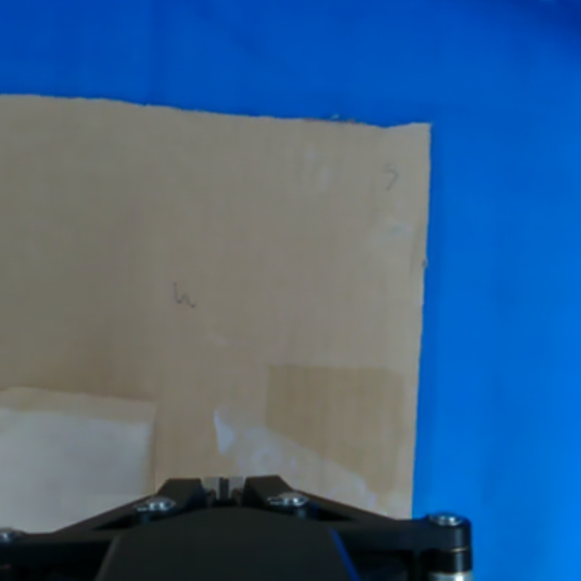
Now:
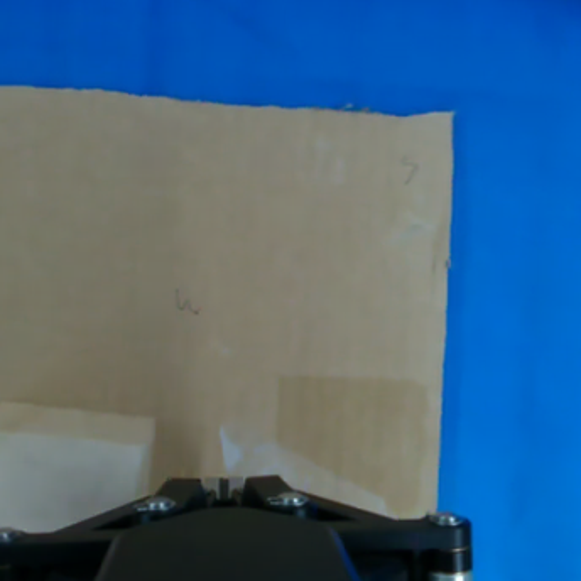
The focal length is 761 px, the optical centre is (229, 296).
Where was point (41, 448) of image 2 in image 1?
[52, 425]
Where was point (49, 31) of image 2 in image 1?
[59, 44]
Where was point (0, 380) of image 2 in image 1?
[11, 367]
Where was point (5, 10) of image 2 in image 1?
[19, 25]
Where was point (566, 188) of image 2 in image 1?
[534, 195]
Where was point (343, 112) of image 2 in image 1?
[330, 122]
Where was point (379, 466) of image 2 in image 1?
[359, 450]
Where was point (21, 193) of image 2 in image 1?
[31, 193]
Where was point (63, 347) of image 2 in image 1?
[69, 336]
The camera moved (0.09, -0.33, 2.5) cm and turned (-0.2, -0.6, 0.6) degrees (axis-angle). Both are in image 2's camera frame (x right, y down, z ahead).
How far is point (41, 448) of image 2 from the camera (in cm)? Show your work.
Match in image 1: (52, 425)
Lens distortion: small
Without the rotation = (52, 425) rotated by (0.2, 0.6, -0.6) degrees = (62, 424)
Parallax in y = 424 - 448 = -24 px
Pixels from centre = 424 - 296 = 128 px
Depth = (focal length * move down - pixels from centre * move ahead) / parallax = (761 * (-0.33) - 128 * 2.5) / (-24) = (-251.13 - 320) / (-24) = -571.13 / (-24) = 23.8 cm
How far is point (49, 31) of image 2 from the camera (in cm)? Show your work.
Match in image 1: (59, 44)
Lens distortion: small
Without the rotation = (59, 44) rotated by (0.2, 0.6, -0.6) degrees = (65, 43)
Parallax in x = 65 - 49 = 16 px
Pixels from centre = 65 - 229 = -164 px
Depth = (focal length * move right - pixels from centre * move ahead) / parallax = (761 * 0.09 - (-164) * 2.5) / 16 = (68.49 - (-410)) / 16 = 478.49 / 16 = 29.9 cm
